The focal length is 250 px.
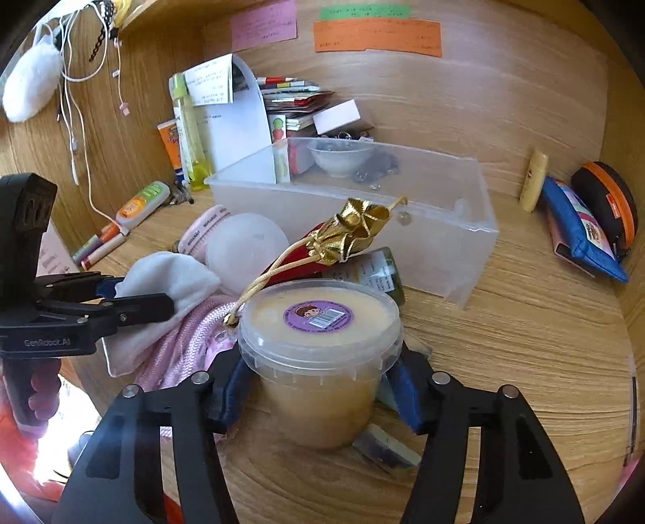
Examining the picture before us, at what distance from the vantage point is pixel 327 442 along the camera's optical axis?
9.9cm

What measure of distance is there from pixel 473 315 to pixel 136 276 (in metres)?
0.249

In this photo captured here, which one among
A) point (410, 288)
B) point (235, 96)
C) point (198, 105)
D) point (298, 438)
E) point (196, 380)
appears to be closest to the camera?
point (196, 380)

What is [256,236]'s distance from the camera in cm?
18.9

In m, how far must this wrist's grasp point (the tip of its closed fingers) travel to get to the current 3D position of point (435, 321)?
0.098

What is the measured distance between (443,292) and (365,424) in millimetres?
123

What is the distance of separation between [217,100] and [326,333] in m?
0.334

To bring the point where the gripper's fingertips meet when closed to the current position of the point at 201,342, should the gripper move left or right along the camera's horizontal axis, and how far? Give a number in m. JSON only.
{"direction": "left", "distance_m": 0.071}

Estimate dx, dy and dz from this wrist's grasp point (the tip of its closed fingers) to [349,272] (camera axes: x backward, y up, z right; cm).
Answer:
(-2.7, 3.4, 1.8)

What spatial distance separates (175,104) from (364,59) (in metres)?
0.310

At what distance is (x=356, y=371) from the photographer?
0.075 metres

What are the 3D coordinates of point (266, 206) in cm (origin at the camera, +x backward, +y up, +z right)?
(-20.8, 5.3, -4.5)

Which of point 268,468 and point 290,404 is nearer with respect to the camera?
point 290,404

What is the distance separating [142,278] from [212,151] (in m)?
0.333

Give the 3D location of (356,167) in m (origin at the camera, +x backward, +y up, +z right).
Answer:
(-0.309, 0.134, 0.051)

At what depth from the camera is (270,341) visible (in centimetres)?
8.0

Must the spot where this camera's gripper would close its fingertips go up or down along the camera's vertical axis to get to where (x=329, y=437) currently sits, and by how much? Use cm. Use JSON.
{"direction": "down", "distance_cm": 4.1}

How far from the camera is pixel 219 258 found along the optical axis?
6.82 inches

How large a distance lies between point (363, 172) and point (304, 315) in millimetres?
267

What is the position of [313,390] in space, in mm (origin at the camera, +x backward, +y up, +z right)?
(-75, -40, -2)

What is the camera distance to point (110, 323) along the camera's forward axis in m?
0.098

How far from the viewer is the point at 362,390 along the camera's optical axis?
8.0cm

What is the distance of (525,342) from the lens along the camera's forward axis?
143 millimetres

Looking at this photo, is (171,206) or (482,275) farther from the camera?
(171,206)

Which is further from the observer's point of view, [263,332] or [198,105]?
[198,105]

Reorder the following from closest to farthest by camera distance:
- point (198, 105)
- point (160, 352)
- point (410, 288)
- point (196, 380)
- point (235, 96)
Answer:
point (196, 380), point (160, 352), point (410, 288), point (235, 96), point (198, 105)

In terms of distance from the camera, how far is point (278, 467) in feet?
0.347
